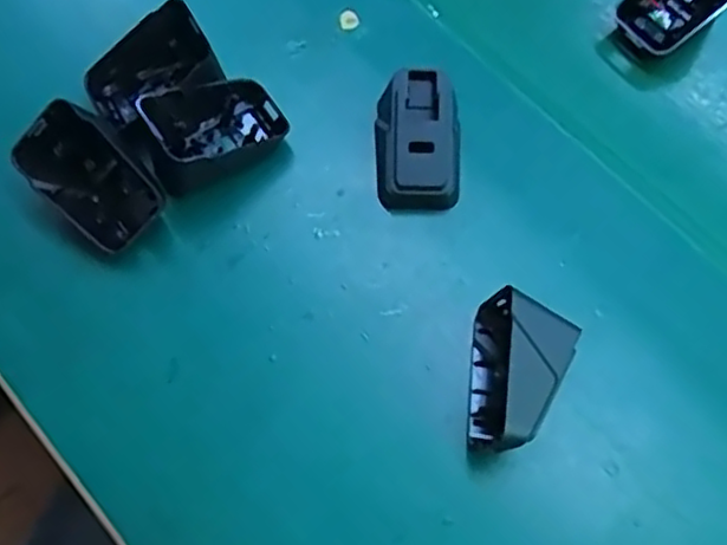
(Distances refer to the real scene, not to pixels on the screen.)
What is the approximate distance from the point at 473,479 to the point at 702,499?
10.2 centimetres

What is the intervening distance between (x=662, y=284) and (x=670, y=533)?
11.9 cm

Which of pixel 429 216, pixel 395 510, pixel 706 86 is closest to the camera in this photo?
pixel 395 510

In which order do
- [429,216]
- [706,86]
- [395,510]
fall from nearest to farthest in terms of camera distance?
1. [395,510]
2. [429,216]
3. [706,86]

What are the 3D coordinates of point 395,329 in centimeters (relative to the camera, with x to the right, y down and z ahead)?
(1.5, 2.7, 36.4)

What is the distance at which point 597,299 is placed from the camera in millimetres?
367

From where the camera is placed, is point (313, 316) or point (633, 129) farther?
point (633, 129)

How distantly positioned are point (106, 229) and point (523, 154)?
0.218 m

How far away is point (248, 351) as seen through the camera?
359mm

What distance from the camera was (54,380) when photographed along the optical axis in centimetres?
35.8

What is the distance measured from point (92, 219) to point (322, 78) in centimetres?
14.5

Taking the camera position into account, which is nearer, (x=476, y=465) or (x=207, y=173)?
(x=476, y=465)

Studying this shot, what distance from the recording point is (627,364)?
1.172ft

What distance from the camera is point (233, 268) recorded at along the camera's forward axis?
1.234 feet

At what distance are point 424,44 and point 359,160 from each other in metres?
0.087

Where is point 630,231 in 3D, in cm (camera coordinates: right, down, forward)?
(13.8, -2.1, 38.7)

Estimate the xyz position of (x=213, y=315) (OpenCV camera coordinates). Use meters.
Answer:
(-0.073, 0.021, 0.367)

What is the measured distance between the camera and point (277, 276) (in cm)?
37.4

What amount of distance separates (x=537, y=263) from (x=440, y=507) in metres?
0.129

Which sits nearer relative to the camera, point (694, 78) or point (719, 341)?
point (719, 341)

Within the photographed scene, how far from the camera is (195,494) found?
1.106ft

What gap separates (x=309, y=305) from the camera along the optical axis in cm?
36.9

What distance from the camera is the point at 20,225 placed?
377 millimetres
